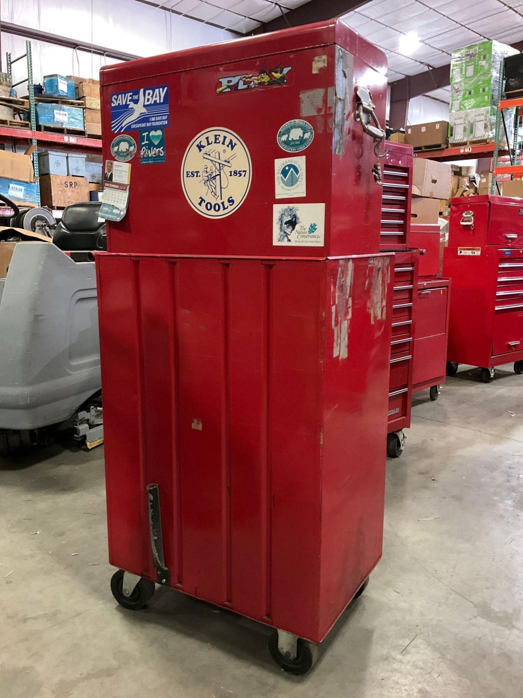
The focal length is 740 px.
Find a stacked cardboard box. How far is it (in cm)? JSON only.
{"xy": [429, 190], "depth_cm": 416.0}
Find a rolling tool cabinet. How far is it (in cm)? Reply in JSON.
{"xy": [247, 327], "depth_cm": 173.0}
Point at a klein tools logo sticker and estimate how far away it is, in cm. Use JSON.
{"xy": [216, 172], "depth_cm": 173.0}
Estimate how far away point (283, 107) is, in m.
1.62
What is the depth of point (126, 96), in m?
1.83
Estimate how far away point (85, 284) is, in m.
3.05
